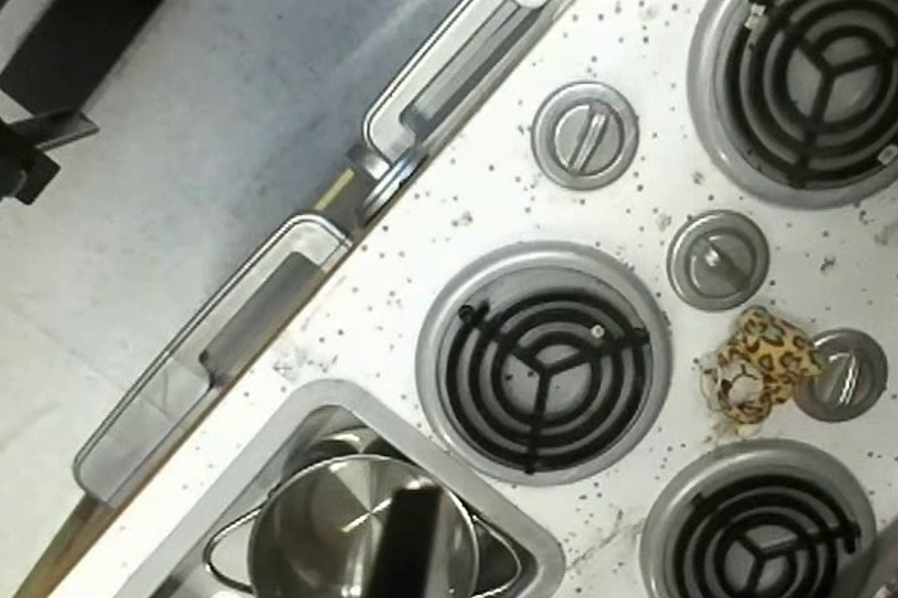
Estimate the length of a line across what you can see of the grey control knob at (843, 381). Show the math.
Real size ≈ 5.1 cm
Edges: (831, 421), (858, 332)
Apparent size = √((858 - 831)² + (421 - 332)²) = 93 px
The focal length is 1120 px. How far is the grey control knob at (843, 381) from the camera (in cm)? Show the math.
Depth = focal length · real size / apparent size = 1120 · 5.1 / 93 = 61.4 cm
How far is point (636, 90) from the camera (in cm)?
53.5
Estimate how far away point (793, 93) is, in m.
0.539
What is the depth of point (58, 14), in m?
1.013
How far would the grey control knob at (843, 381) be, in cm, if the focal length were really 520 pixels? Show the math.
Depth = focal length · real size / apparent size = 520 · 5.1 / 93 = 28.5 cm
